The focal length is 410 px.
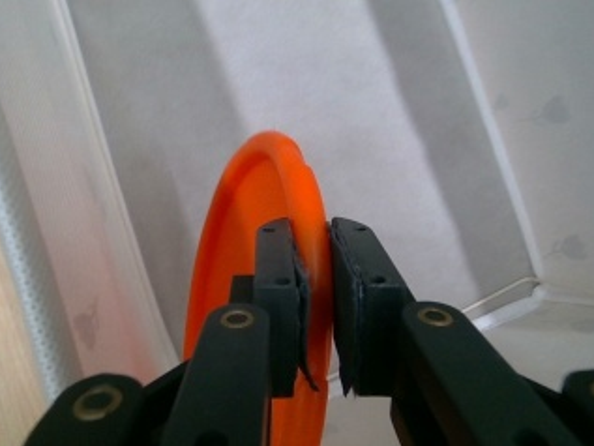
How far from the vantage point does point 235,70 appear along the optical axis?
274 mm

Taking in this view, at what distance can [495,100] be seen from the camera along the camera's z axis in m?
0.306

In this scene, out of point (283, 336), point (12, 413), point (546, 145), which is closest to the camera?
point (283, 336)

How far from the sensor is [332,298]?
3.73 inches

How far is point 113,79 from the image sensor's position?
256 mm

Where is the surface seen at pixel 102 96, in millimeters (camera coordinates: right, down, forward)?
(-125, -81, 254)

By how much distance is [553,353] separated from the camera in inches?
10.69

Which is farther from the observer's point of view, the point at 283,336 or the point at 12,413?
the point at 12,413

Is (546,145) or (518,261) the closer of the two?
(546,145)

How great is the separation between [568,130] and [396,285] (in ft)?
0.824

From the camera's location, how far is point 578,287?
288 millimetres

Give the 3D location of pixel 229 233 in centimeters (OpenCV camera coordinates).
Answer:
(-3.4, 0.5, 20.2)

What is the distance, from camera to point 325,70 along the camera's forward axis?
0.288m

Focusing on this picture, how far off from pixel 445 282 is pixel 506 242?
0.058 meters

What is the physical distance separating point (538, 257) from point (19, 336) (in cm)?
35.6

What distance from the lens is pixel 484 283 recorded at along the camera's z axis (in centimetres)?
30.4

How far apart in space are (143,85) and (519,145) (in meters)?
0.266
